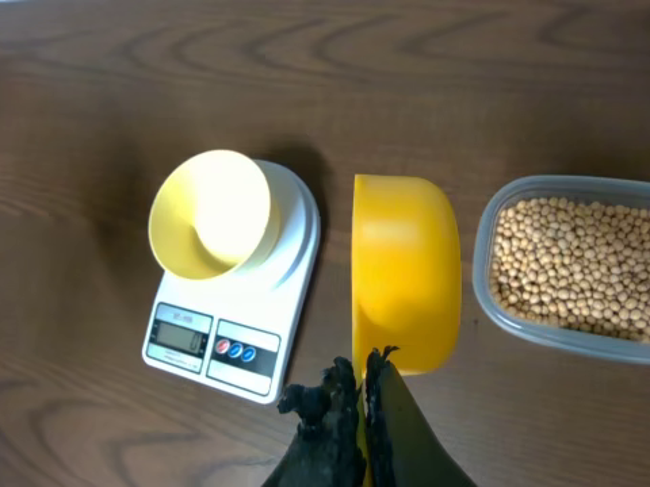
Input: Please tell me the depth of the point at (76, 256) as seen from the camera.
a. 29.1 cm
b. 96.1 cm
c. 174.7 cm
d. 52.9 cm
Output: d
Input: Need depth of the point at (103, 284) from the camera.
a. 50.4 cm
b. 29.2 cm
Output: a
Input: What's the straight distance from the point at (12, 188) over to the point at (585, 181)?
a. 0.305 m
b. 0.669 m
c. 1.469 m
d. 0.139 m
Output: b
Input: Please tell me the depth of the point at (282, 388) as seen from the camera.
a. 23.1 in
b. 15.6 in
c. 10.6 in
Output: b
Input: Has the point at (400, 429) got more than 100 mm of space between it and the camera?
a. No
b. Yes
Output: a
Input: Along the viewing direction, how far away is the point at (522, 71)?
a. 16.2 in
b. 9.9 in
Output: a
